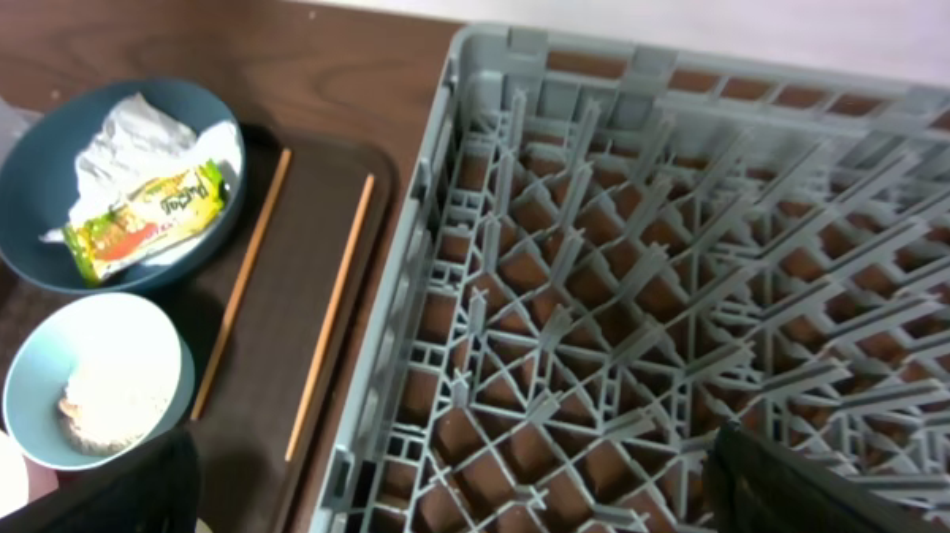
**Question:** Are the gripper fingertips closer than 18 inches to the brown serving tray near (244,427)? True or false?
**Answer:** true

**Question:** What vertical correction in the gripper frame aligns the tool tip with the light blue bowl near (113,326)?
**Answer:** down 4.5 inches

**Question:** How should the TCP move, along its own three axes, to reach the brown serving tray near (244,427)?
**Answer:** left 5.8 inches, down 7.1 inches, forward 8.8 inches

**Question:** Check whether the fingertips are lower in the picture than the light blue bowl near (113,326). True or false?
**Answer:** true

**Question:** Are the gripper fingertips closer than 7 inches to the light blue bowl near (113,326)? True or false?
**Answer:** false

